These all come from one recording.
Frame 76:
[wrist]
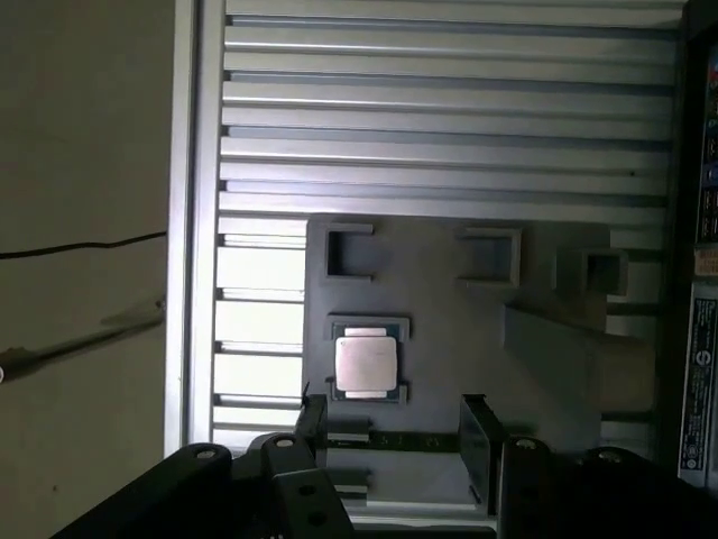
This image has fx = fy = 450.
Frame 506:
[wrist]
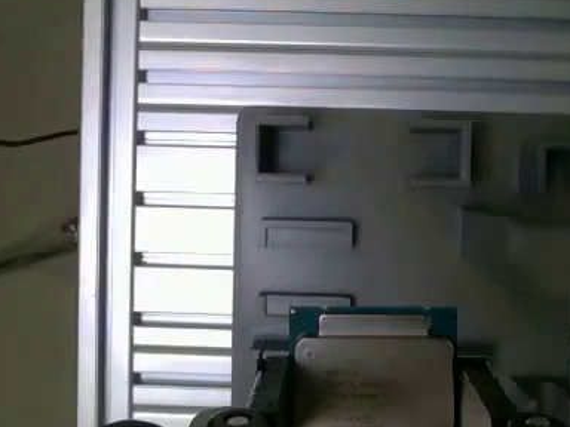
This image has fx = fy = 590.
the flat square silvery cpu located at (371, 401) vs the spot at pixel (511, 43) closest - the flat square silvery cpu located at (371, 401)
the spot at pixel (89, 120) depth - 387 mm
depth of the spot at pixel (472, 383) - 140 mm
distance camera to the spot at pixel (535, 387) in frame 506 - 365 mm
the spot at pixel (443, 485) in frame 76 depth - 323 mm
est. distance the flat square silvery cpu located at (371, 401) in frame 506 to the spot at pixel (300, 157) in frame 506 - 233 mm
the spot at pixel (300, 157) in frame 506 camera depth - 372 mm
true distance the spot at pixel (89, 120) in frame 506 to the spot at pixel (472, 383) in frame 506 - 317 mm
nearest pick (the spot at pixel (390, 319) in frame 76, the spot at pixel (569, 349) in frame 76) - the spot at pixel (569, 349) in frame 76
